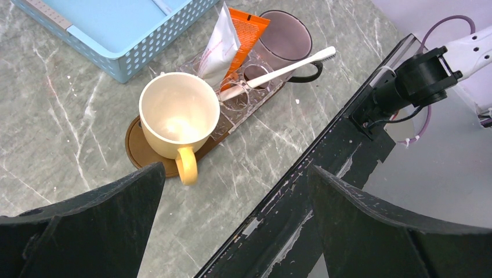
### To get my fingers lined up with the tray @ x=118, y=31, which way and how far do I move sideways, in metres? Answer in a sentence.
The left-right offset of the tray @ x=118, y=31 with respect to the end effector is 0.199 metres to the left.

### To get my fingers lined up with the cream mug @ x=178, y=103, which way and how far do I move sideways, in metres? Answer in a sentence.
The left-right offset of the cream mug @ x=178, y=103 with respect to the end effector is 0.079 metres to the left.

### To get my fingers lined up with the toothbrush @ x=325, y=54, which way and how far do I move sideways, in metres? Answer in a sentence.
The left-right offset of the toothbrush @ x=325, y=54 with respect to the end effector is 0.098 metres to the right.

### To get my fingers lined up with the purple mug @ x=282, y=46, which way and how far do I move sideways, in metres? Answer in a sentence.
The left-right offset of the purple mug @ x=282, y=46 with respect to the end effector is 0.065 metres to the right.

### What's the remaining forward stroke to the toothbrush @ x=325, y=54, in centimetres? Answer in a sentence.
In the gripper's forward direction, the gap from the tips to the toothbrush @ x=325, y=54 measures 18.3 centimetres.

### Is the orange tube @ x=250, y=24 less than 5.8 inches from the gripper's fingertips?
no

